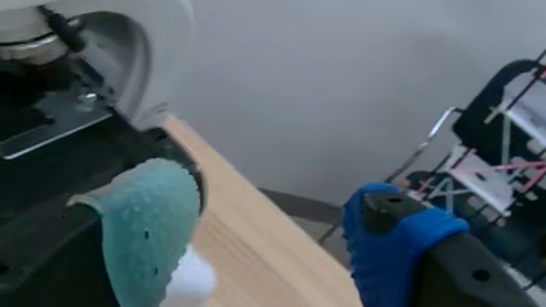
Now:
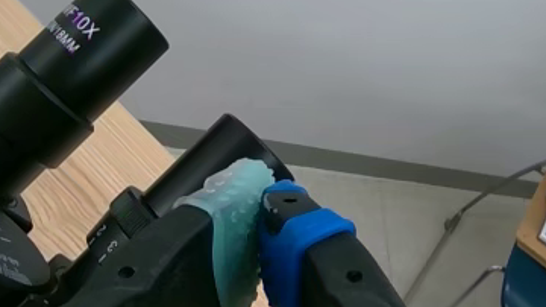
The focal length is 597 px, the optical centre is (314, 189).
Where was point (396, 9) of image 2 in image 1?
[271, 38]
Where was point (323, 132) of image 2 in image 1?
hidden
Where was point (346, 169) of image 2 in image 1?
hidden
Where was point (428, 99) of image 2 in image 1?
[293, 128]
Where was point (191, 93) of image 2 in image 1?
hidden
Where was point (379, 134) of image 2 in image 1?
[248, 163]
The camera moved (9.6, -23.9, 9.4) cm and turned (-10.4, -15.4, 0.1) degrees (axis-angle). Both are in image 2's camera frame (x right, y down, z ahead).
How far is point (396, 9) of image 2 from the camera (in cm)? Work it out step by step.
Same point in image 1: (271, 38)
Lens distortion: small
Without the rotation = (271, 38) rotated by (10.4, 15.4, -0.1) degrees = (436, -89)
Parallax in y = -89 - 9 = -98 px
Pixels from centre = -89 - 189 = -278 px
Depth = (focal length * move down - pixels from centre * move ahead) / parallax = (597 * (-23.9) - (-278) * 9.4) / (-98) = (-14268.3 - (-2613.2)) / (-98) = -11655.1 / (-98) = 118.9 cm
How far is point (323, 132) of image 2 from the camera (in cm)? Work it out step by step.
Same point in image 1: hidden, so can't triangulate
Depth: about 156.7 cm
